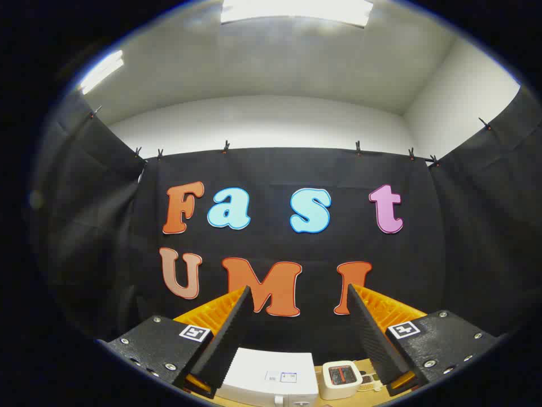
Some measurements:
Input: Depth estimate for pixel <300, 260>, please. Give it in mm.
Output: 700
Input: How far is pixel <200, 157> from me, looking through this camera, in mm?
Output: 1065
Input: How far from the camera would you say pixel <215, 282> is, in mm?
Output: 725
